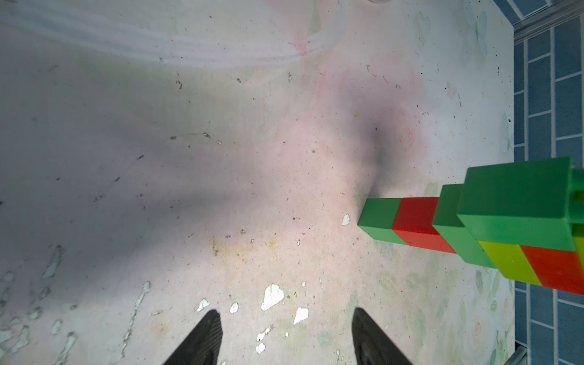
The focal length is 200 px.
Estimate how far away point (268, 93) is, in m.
0.166
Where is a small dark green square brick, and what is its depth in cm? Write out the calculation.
Location: (380, 209)
Edge pixels: (381, 198), (382, 240)
Size in the image = sqrt((382 - 381)^2 + (240 - 198)^2) = 42 px
True size: about 4.1 cm
Distance from the camera = focal length * true size / size in the image = 200 * 4.1 / 42 = 19.5 cm
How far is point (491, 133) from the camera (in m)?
0.408
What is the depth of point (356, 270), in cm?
21.5
